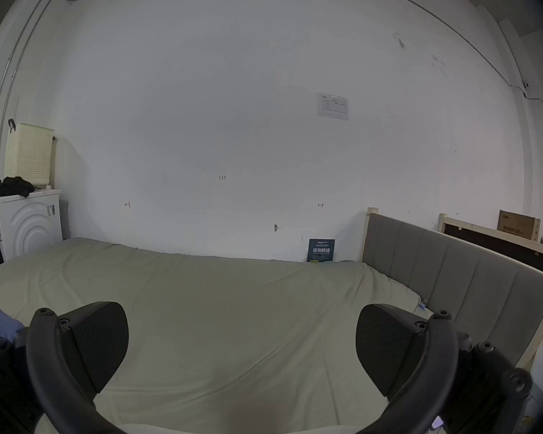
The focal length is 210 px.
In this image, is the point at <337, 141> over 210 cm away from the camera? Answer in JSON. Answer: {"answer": false}
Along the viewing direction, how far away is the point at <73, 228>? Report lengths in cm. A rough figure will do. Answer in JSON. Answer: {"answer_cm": 108}
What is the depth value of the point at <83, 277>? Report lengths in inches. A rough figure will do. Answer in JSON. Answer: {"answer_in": 24}
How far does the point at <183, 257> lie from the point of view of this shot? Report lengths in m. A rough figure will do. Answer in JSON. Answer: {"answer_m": 1.05}
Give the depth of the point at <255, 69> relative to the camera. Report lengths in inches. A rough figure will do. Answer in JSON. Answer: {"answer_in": 42}
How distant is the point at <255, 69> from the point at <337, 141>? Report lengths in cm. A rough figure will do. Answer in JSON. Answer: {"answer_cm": 69}
